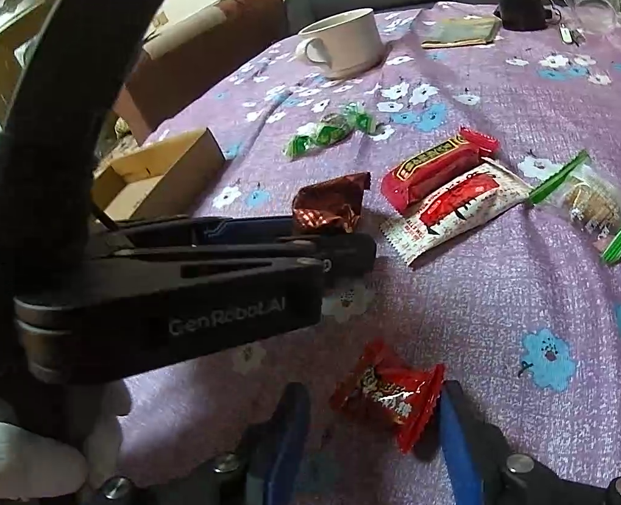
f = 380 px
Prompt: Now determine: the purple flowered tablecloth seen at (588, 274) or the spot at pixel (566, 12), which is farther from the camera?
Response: the spot at pixel (566, 12)

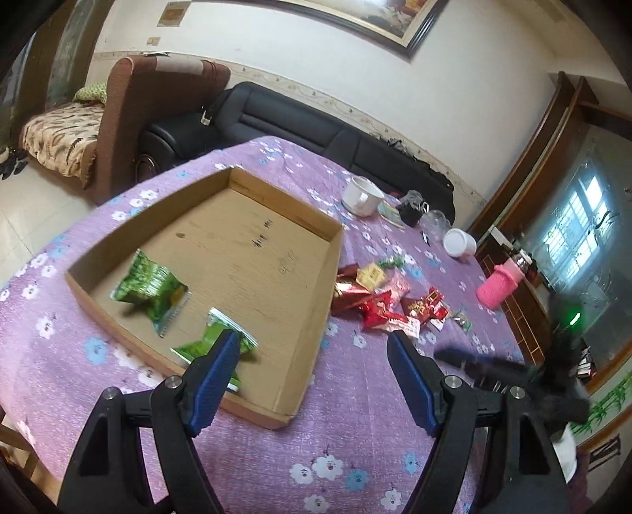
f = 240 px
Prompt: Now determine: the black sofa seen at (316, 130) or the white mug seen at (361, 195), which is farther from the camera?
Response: the black sofa

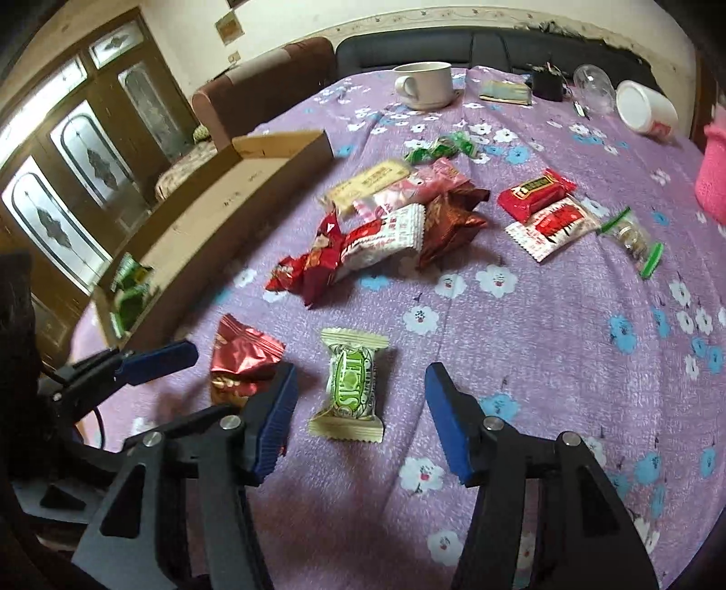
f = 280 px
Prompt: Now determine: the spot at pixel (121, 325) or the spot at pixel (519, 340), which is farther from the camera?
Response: the spot at pixel (121, 325)

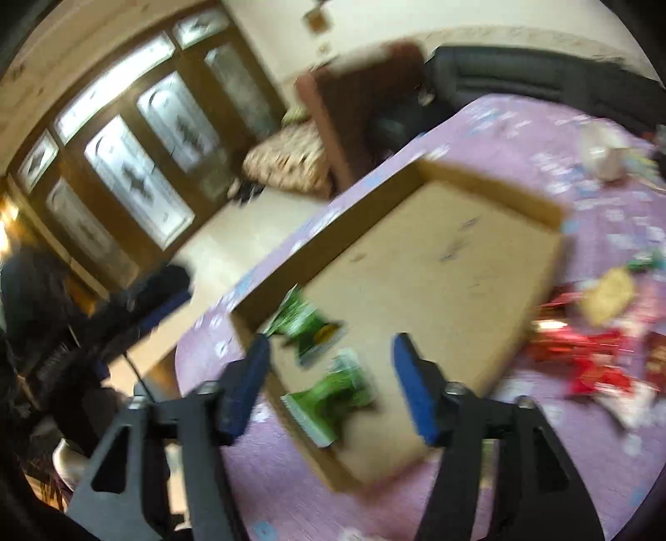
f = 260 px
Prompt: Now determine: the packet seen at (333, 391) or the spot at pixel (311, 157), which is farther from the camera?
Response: the spot at pixel (311, 157)

